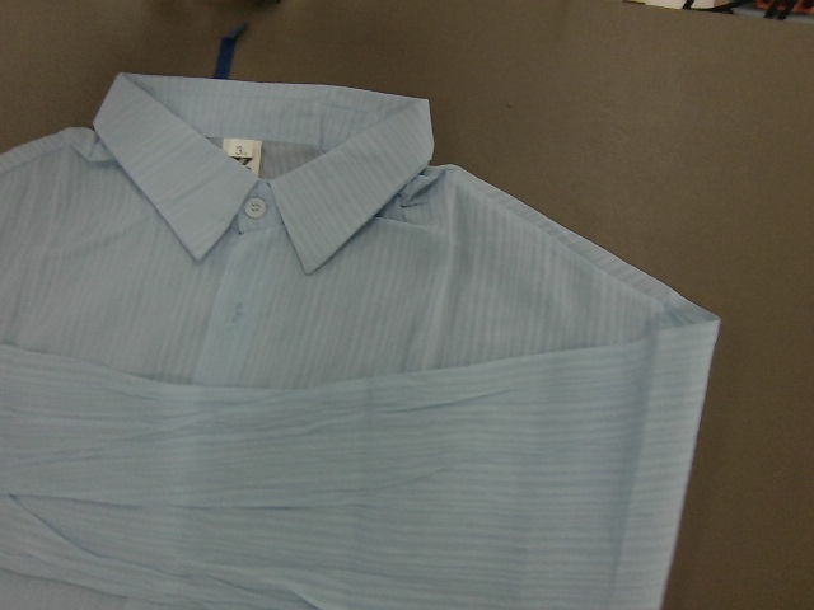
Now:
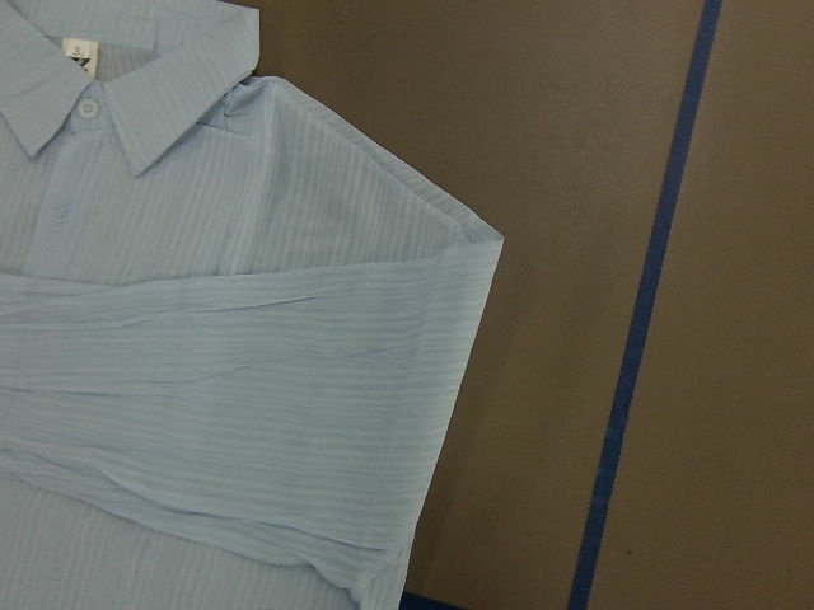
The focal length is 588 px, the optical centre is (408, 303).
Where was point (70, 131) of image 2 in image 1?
[237, 231]
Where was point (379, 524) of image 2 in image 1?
out of view
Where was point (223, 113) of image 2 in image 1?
[398, 204]
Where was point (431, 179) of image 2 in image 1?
[622, 259]
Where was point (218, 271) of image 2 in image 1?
[404, 367]
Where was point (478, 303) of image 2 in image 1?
[702, 387]
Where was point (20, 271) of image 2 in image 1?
[193, 378]
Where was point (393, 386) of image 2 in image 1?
[615, 484]
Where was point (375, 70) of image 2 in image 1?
[549, 153]
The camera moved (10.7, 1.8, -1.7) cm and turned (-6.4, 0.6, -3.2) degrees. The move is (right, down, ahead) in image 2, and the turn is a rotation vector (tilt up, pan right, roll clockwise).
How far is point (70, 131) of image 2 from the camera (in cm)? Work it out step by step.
Match in image 1: (237, 231)
Lens distortion: small
Corrected for the turn = (237, 231) rotated by (6.4, -0.6, 3.2) degrees = (233, 153)
Disparity in x = 233 - 70 = 163 px
Pixels from centre = 233 - 408 = -175 px
Depth = (focal length * move right - pixels from centre * move ahead) / disparity = (588 * 10.7 - (-175) * (-1.7)) / 163 = (6291.6 - 297.5) / 163 = 5994.1 / 163 = 36.8 cm
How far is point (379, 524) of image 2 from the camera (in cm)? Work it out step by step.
Match in image 1: out of view, so can't triangulate
Estimated depth ≈ 31.7 cm
